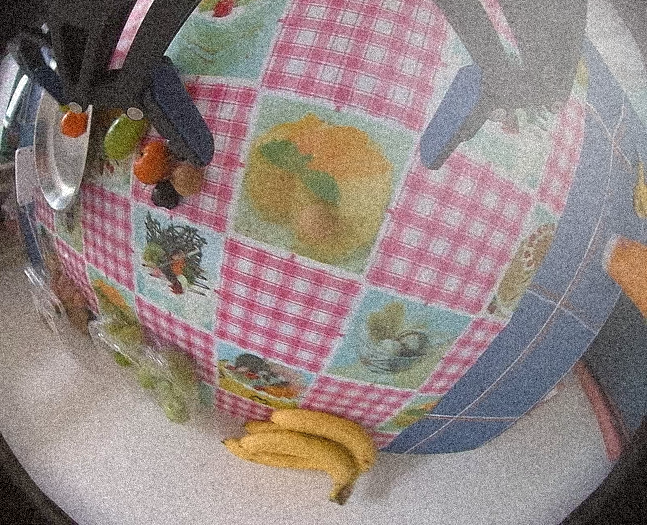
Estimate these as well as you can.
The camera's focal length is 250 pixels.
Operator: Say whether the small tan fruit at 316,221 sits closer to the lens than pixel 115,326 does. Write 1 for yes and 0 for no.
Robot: 1
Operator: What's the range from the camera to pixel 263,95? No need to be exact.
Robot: Maybe 16 cm.
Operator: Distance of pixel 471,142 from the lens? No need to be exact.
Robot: Close to 15 cm.
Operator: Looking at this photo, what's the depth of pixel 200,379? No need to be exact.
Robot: Somewhere near 30 cm.
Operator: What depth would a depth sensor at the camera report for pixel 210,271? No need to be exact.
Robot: Pixel 210,271 sits about 22 cm away.
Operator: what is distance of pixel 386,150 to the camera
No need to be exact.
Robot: The camera is 17 cm from pixel 386,150.
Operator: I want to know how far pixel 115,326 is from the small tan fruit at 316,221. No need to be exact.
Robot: Around 32 cm.
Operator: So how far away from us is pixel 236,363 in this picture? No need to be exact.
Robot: Roughly 26 cm from the viewpoint.
